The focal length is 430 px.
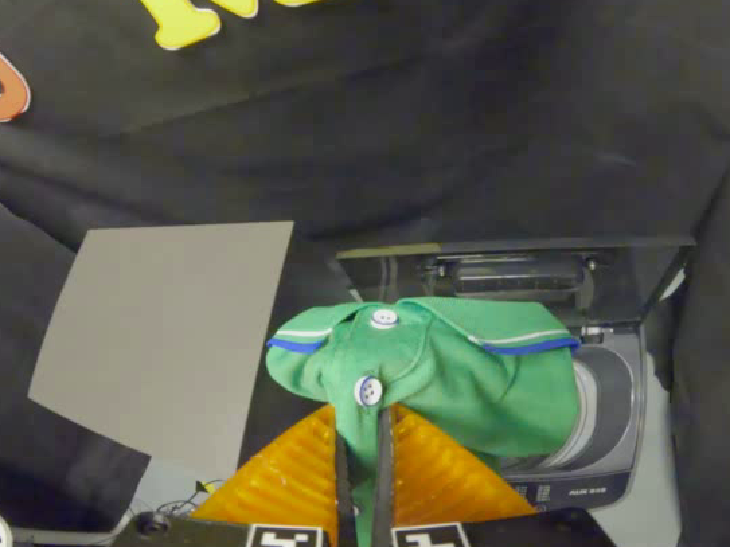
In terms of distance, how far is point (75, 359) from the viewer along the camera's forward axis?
1.499 feet

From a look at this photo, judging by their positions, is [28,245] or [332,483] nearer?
[332,483]

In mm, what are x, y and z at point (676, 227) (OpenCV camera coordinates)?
(644, -91, 720)

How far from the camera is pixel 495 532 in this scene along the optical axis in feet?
0.231

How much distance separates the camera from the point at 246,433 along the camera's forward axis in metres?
0.371

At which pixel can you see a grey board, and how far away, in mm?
(161, 339), 430 mm

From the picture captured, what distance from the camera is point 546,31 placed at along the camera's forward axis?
1.579ft

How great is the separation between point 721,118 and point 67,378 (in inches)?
42.40

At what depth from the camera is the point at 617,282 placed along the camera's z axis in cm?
40.3

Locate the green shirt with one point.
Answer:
(436,372)

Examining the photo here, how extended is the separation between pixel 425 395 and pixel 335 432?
33 mm

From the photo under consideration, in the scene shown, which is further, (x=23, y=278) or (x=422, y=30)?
(x=23, y=278)

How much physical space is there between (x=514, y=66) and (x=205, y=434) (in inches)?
27.04

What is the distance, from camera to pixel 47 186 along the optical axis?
36.54 inches

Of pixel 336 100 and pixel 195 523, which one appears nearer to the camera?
pixel 195 523

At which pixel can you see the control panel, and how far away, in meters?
(586, 487), 0.436 meters

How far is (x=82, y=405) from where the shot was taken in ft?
1.392

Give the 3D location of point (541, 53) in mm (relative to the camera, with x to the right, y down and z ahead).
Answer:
(264, -369, 524)

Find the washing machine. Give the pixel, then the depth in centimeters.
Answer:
(612, 419), 46.4 centimeters

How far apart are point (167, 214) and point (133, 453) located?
1.208m

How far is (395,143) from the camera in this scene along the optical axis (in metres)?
0.761
